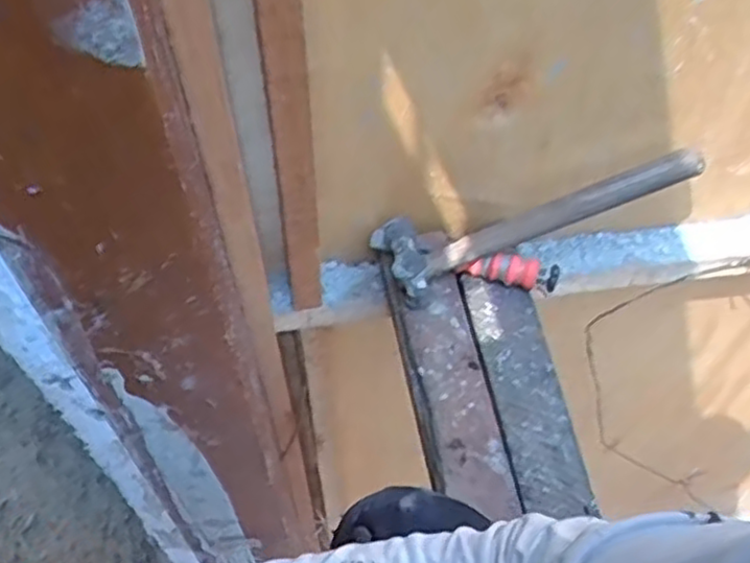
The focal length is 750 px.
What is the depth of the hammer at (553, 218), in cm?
78.6
